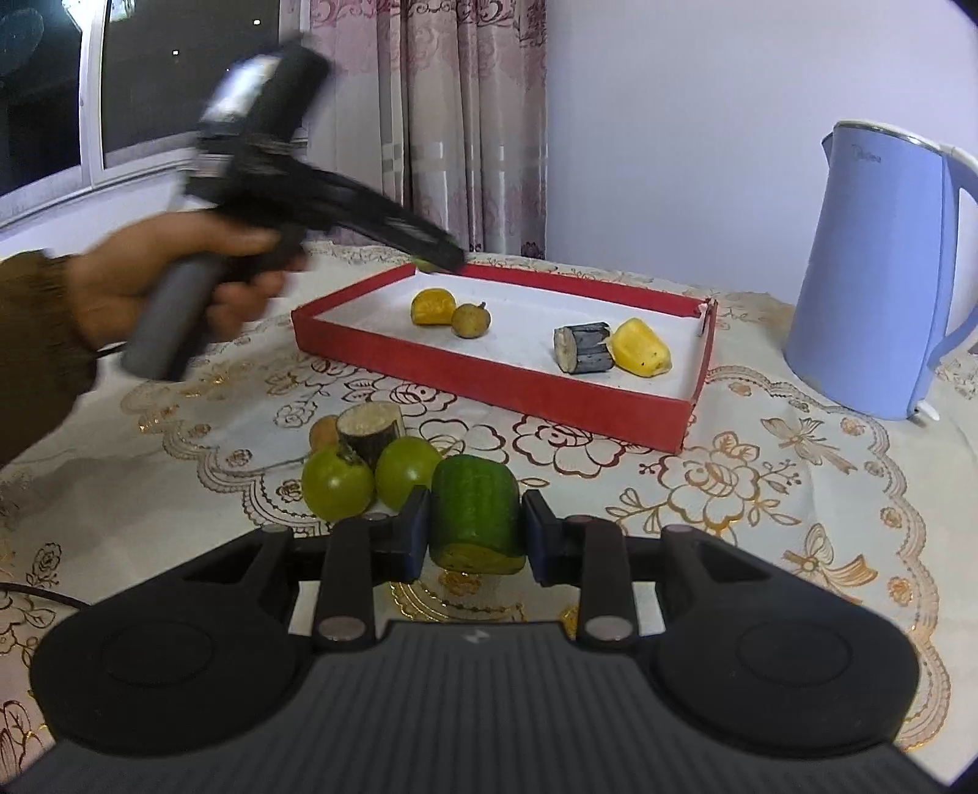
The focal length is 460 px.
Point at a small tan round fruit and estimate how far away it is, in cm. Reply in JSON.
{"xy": [470, 320], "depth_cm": 36.3}
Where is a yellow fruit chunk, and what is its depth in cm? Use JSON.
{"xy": [636, 349], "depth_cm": 31.0}
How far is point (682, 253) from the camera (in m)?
1.020
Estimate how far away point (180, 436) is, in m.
0.261
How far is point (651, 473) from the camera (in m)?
0.224
